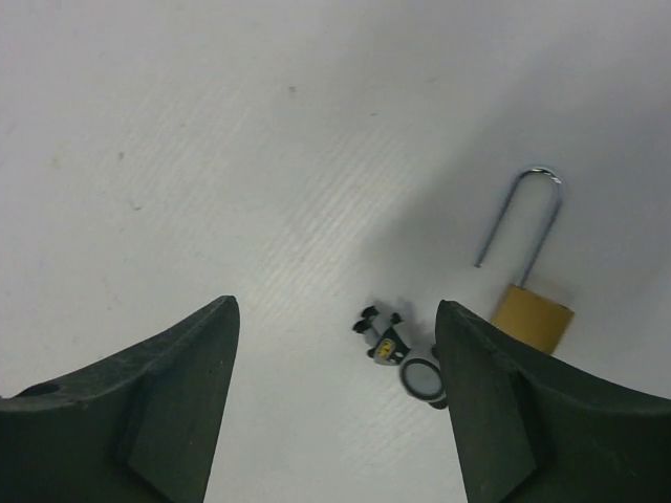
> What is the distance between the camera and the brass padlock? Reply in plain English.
The depth is 20.2 centimeters.
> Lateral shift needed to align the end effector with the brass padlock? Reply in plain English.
Around 8.7 centimeters right.
